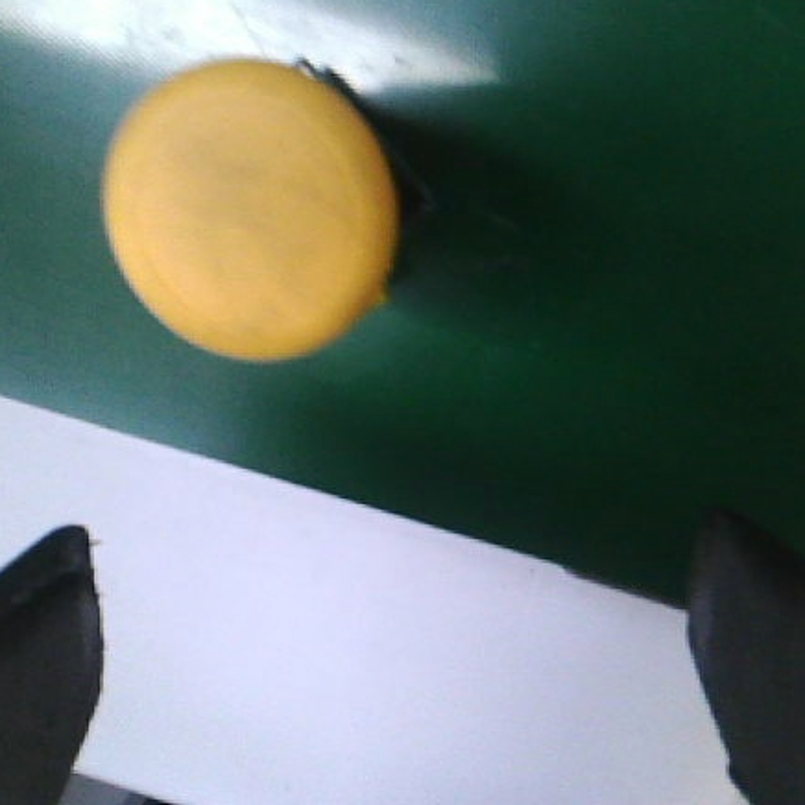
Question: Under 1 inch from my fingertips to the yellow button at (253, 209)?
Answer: No

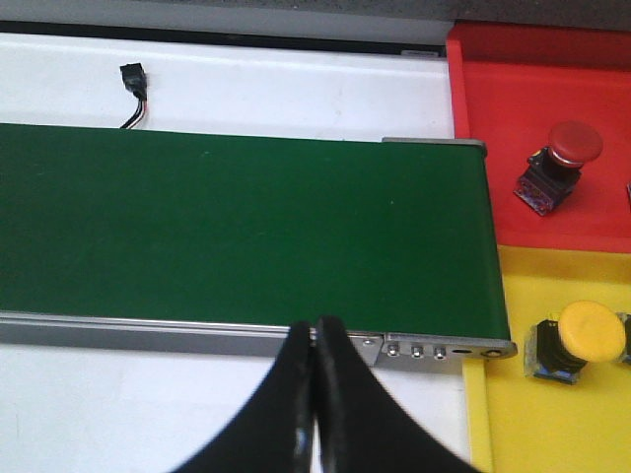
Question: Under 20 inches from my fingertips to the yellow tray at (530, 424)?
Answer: Yes

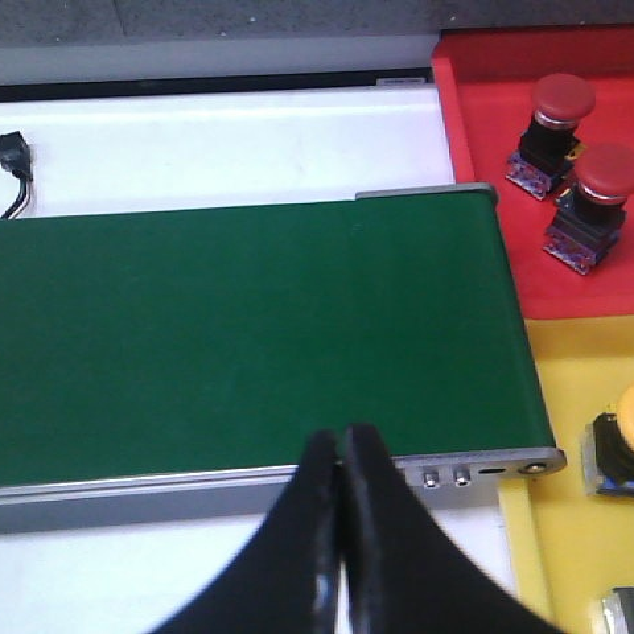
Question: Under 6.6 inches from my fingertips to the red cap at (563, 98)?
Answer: No

